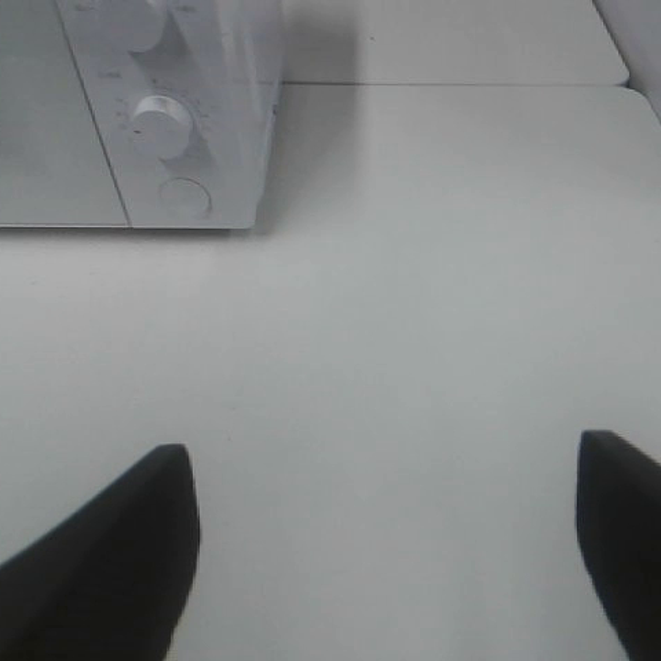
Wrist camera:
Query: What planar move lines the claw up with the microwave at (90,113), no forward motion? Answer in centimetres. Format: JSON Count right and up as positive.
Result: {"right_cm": -18.0, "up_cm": 3.4}
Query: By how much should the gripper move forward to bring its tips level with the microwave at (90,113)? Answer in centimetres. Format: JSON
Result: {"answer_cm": 36.7}
